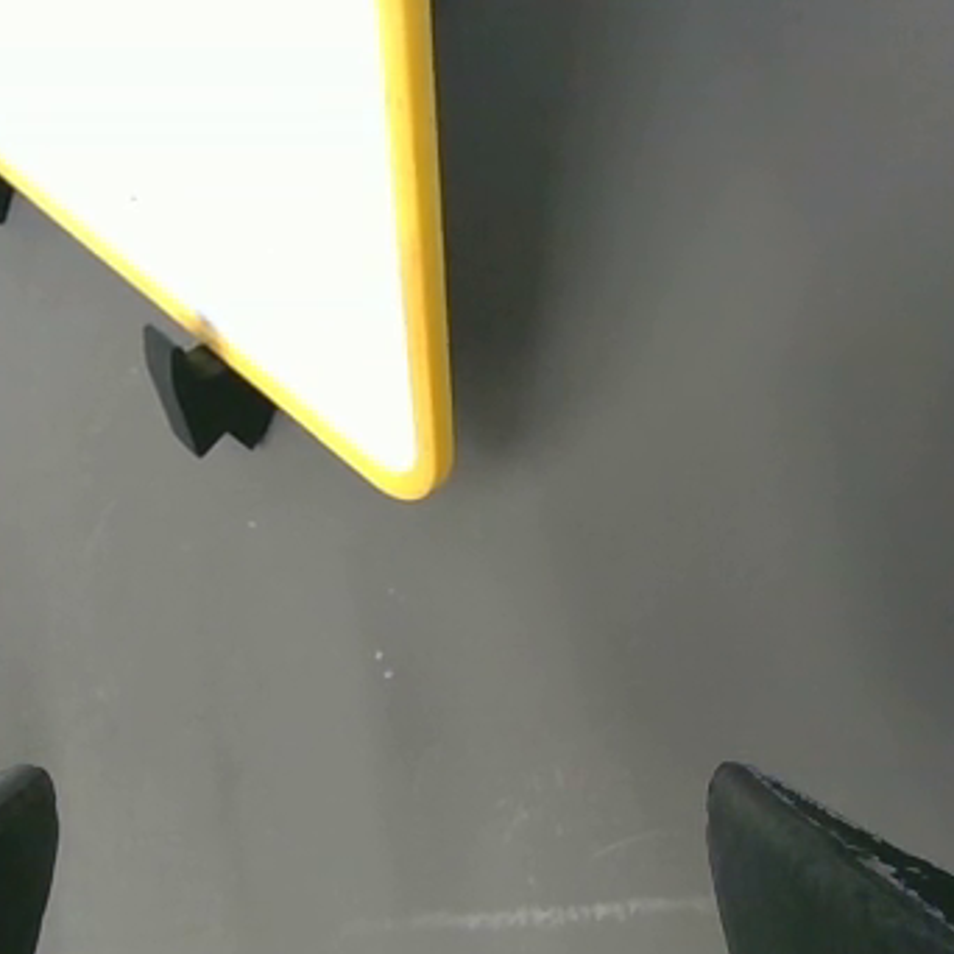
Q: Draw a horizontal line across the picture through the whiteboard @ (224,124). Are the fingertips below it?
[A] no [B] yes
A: B
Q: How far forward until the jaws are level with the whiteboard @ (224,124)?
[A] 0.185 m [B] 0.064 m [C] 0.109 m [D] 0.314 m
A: C
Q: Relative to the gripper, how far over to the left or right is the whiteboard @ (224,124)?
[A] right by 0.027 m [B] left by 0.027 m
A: B
